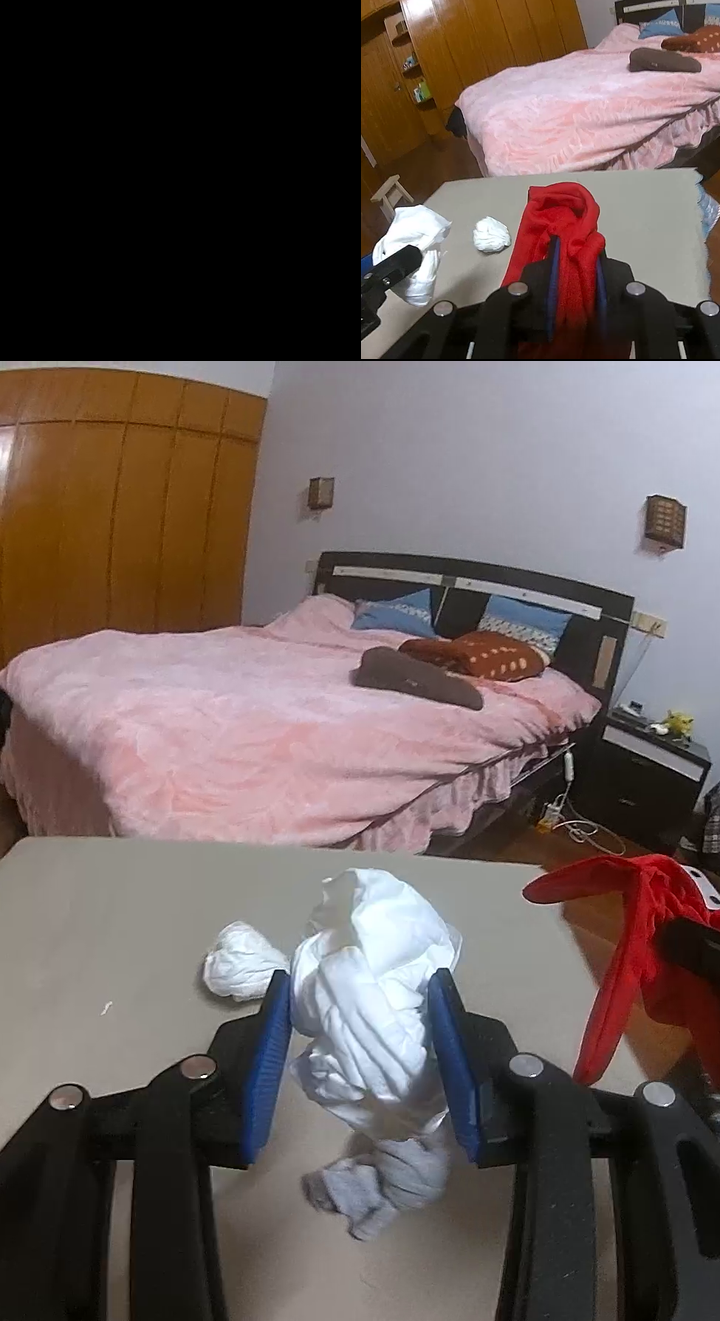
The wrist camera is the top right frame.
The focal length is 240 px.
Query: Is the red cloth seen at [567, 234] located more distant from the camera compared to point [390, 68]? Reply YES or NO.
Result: NO
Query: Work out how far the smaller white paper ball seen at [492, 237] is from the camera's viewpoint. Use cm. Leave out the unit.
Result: 33.1
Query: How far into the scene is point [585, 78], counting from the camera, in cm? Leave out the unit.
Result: 100.7
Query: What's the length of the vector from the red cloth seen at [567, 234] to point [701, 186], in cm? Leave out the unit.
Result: 31.3
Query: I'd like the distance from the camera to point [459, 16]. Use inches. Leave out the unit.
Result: 95.6
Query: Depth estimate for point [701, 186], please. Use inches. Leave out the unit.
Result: 12.7
